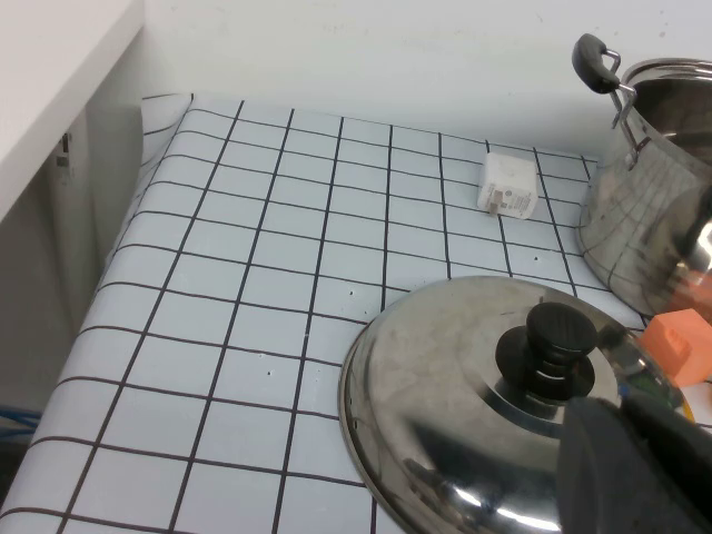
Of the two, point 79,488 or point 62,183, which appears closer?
point 79,488

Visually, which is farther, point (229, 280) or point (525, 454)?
point (229, 280)

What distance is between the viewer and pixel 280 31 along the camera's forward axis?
0.66 m

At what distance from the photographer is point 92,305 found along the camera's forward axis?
44.3 cm

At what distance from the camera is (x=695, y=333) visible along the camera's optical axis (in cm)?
44.9

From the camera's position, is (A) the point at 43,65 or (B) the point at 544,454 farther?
(A) the point at 43,65

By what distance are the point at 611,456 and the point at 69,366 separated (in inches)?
14.57

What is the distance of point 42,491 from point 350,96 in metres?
0.49

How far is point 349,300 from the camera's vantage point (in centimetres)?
47.4

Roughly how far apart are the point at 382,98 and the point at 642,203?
11.80 inches

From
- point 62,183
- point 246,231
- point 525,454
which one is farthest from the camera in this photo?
point 62,183

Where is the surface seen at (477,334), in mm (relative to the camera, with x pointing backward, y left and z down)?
(-388, -73, 34)

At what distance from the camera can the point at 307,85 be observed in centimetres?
68.8

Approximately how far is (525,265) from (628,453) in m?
0.47

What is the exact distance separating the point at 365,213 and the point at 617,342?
0.747 feet

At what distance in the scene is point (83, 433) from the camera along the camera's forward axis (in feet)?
1.18

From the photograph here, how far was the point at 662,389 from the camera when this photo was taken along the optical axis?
1.371 ft

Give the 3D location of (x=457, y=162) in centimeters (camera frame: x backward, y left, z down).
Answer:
(-66.0, -10.4, -11.2)

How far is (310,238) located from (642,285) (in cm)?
25.2

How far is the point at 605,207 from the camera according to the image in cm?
53.1

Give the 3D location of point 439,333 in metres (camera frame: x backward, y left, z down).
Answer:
(-0.392, -0.052, 0.033)

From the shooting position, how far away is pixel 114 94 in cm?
71.0

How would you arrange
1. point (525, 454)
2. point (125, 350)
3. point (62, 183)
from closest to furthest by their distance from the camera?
point (525, 454) < point (125, 350) < point (62, 183)
